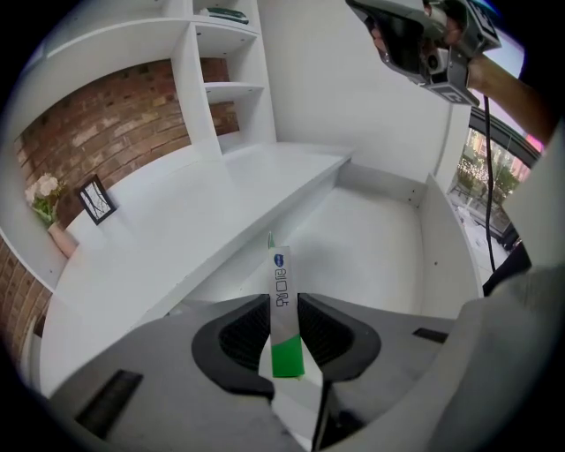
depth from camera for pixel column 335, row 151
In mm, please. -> about 330 mm
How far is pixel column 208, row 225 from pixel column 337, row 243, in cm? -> about 21.2 cm
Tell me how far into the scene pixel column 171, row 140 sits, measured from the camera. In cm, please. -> about 46.0 cm
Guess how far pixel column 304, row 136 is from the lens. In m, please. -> about 0.678 m
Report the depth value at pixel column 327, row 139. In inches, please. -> about 24.6 in
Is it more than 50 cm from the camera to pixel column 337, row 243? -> no
